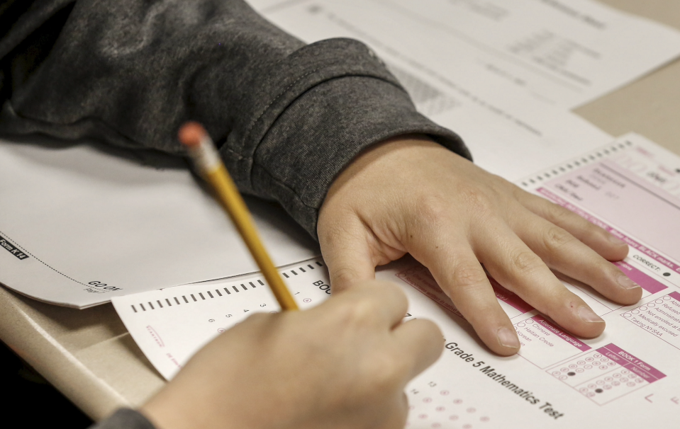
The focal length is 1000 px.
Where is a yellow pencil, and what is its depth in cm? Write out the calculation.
Location: (232, 204)
Opposite edges: (187, 122), (292, 309)
Apparent size = sqrt((292 - 187)^2 + (309 - 122)^2) = 214 px
True size ≈ 10.5 cm
Distance from the camera = focal length * true size / apparent size = 1000 * 10.5 / 214 = 49.1 cm
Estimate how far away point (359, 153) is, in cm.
73.0
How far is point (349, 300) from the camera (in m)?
0.55
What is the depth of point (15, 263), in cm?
68.9
